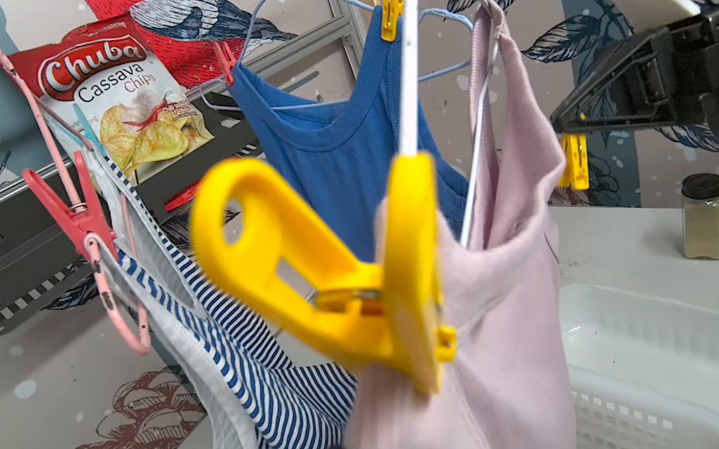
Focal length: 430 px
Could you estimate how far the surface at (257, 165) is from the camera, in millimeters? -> 62 millimeters
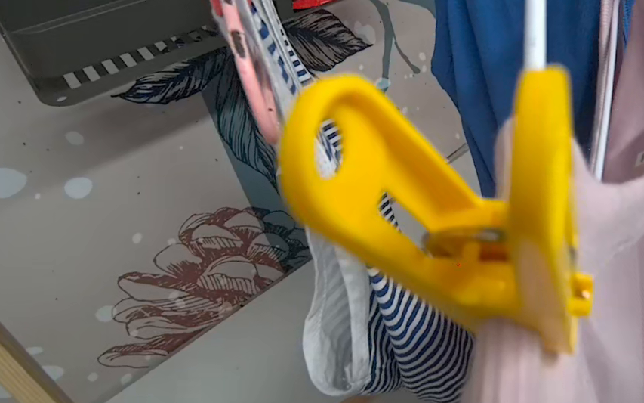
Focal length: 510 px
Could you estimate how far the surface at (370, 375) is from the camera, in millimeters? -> 305 millimeters
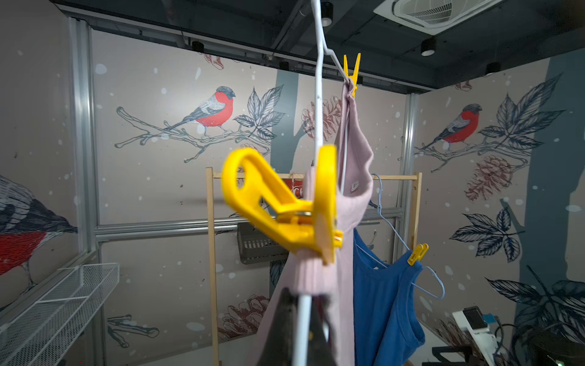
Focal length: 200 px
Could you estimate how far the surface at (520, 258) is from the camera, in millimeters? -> 640 millimeters
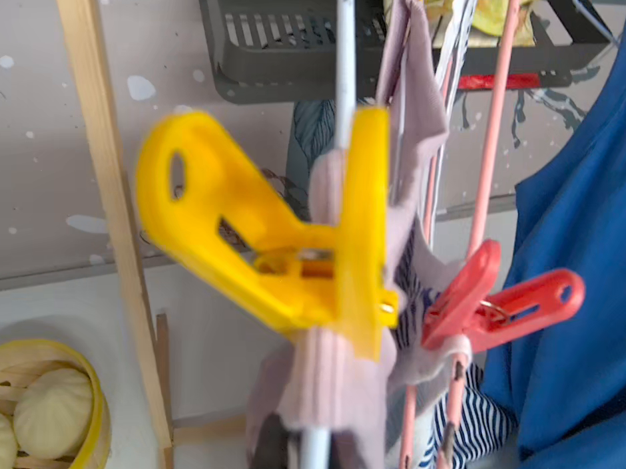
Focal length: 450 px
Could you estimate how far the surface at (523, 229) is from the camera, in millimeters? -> 494 millimeters
